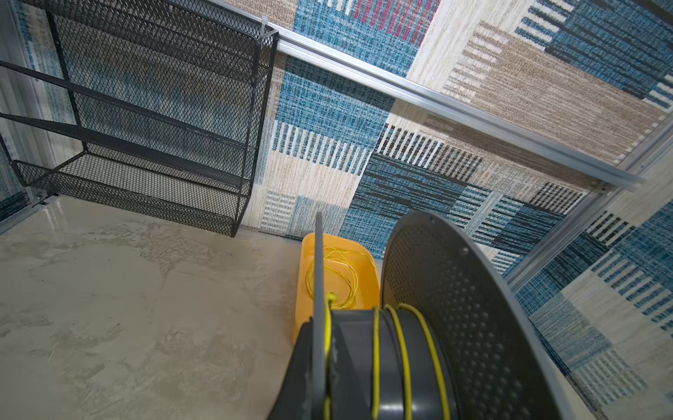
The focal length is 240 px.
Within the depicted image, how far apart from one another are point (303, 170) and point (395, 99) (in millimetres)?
233

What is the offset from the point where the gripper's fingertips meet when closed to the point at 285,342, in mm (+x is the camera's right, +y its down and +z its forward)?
(-61, 164, 293)

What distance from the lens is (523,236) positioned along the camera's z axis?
25.57 inches

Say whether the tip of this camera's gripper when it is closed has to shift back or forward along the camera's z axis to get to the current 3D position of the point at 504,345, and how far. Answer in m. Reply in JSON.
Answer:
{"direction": "back", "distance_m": 0.017}

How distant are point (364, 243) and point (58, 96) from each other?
683 millimetres

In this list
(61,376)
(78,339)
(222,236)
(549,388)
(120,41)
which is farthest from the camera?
(222,236)

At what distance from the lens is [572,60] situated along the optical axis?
42.2 cm

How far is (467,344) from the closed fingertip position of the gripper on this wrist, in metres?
0.059

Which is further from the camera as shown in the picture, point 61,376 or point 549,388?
point 61,376

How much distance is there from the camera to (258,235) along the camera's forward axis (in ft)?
1.858

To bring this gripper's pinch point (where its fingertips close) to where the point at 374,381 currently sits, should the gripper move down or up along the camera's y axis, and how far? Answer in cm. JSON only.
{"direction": "down", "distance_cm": 2.2}

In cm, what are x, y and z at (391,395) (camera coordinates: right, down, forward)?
(3.0, 7.8, 10.2)

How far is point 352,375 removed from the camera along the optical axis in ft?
0.229

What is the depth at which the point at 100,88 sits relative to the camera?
1.374 ft

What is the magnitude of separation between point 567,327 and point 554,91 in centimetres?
53.2

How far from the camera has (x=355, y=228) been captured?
613mm

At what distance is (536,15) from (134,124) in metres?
0.732

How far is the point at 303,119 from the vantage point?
1.548ft

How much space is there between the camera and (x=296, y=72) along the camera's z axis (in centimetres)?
42.6

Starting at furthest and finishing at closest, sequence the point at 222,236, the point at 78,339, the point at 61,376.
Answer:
the point at 222,236
the point at 78,339
the point at 61,376

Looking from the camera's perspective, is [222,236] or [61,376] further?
[222,236]

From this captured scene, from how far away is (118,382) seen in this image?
0.289 metres

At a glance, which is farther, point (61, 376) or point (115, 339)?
point (115, 339)

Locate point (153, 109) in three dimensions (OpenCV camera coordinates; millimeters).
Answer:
(-321, -166, 446)

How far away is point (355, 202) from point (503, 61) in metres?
0.374

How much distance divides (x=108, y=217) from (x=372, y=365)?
0.576 m

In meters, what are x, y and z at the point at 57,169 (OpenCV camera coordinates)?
(-0.468, -0.055, 0.414)
